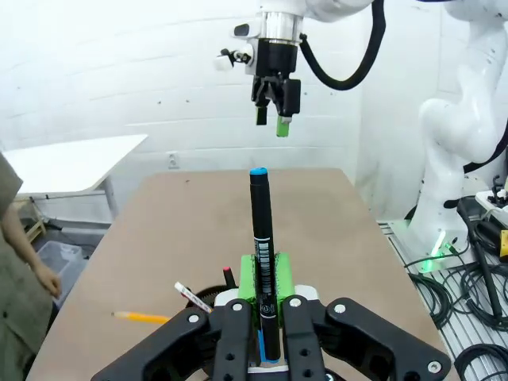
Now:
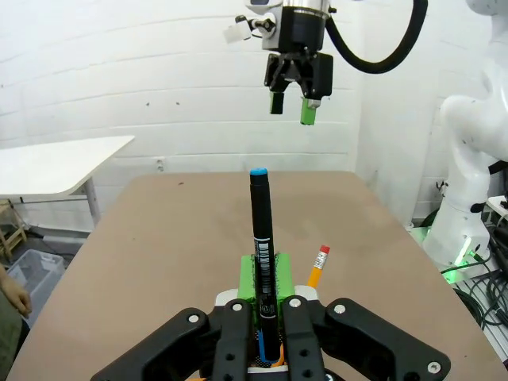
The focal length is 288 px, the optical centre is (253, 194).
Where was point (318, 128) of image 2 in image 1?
[320, 122]
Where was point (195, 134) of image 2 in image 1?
[204, 130]
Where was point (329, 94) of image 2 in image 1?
[298, 112]
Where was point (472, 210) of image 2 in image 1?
[445, 206]
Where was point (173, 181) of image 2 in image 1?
[180, 179]
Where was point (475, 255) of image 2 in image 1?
[451, 248]
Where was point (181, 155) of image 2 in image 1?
[191, 150]
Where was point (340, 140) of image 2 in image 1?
[341, 133]
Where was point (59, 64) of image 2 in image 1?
[73, 67]
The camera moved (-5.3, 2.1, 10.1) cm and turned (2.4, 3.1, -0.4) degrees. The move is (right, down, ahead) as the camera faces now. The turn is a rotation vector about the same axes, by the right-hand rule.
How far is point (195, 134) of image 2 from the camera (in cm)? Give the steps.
Same point in image 1: (204, 130)
Lens distortion: small
Without the rotation = (204, 130) rotated by (-2.4, -3.1, 0.4) degrees = (189, 142)
Disparity in y = 142 - 134 = 8 px, too small to triangulate
Depth by eye ≈ 155.1 cm
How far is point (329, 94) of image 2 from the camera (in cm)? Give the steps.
Same point in image 1: (298, 112)
Lens distortion: too large to triangulate
Depth by eye ≈ 35.4 cm
